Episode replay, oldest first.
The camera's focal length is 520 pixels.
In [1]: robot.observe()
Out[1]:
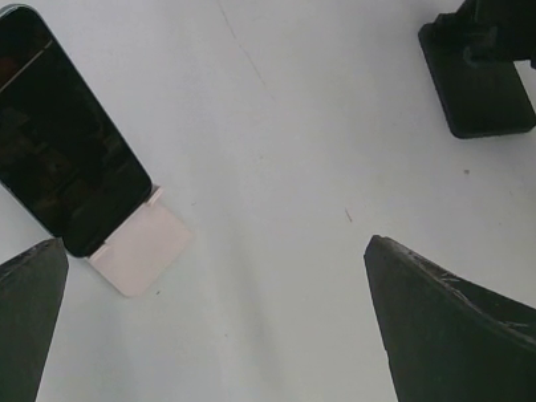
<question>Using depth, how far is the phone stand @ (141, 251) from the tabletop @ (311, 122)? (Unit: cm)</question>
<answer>17.2</answer>
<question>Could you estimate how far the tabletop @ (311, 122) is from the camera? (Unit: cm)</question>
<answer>43.0</answer>
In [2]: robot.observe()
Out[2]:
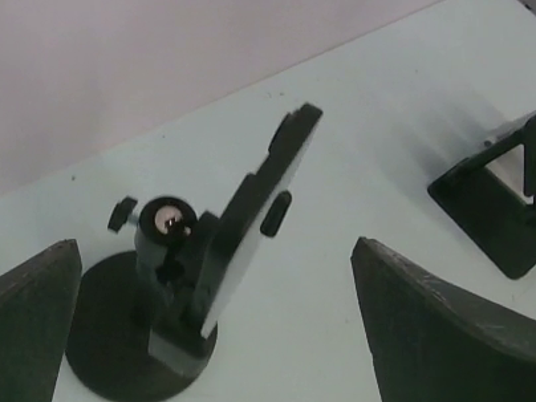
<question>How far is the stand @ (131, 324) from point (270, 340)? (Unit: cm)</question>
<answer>10.7</answer>
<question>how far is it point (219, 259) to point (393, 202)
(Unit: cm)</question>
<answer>36.5</answer>
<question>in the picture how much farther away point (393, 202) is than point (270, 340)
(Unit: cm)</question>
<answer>9.6</answer>
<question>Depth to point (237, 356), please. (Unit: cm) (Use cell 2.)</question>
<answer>39.1</answer>
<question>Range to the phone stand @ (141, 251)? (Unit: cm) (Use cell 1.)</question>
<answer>37.2</answer>
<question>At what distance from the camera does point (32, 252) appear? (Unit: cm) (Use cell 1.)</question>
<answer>12.7</answer>
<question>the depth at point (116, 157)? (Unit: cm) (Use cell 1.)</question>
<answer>31.1</answer>
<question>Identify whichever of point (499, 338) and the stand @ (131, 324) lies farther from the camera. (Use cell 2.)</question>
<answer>stand @ (131, 324)</answer>
